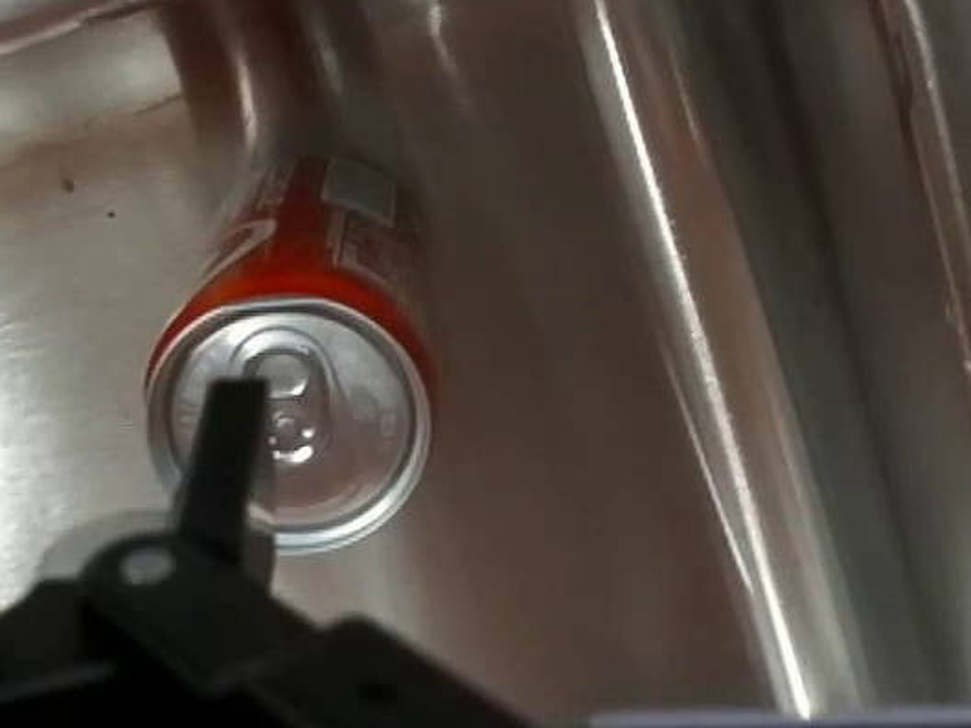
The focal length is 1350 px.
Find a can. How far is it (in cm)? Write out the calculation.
Pixel: (298, 317)
Opposite edges: (150, 362), (425, 349)
Apparent span = √((425 − 150)² + (362 − 349)²) = 275 px
Actual span ≈ 5.1 cm
Distance from the camera = focal length × actual span ÷ apparent span = 1350 × 5.1 ÷ 275 = 25.0 cm
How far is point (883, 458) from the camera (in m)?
0.31
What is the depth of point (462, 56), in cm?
31.5
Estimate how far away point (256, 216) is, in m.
0.29
